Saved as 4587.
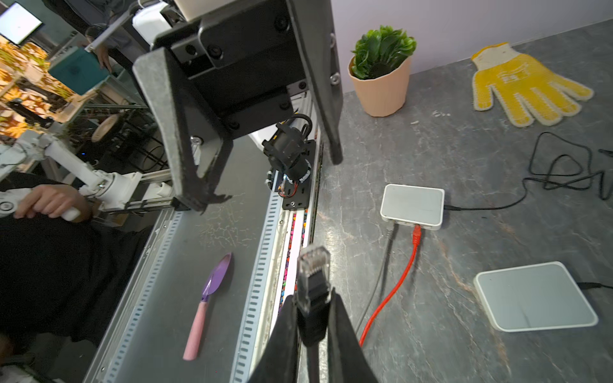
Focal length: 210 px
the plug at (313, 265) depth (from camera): 0.08 m
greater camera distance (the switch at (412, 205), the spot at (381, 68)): The spot at (381, 68)
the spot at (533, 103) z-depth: 0.42 m
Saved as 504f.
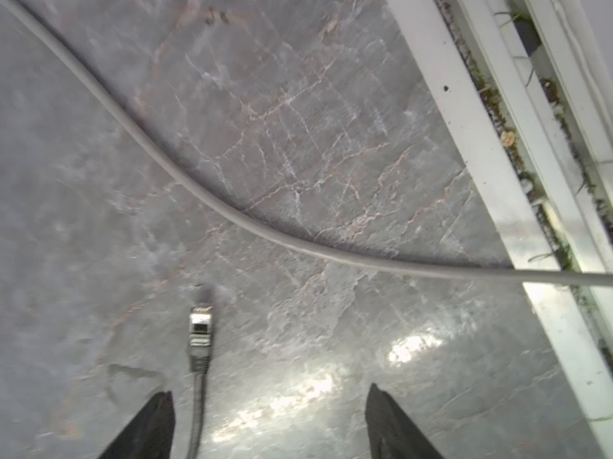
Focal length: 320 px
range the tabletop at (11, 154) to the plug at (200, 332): 0.15 m
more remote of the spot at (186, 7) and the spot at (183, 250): The spot at (183, 250)
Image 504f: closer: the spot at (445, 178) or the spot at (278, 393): The spot at (445, 178)
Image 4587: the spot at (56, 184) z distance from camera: 0.76 m
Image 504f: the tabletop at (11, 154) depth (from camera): 0.17 m
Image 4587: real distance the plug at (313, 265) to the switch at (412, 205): 0.38 m
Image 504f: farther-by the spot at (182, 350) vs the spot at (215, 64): 0.04 m
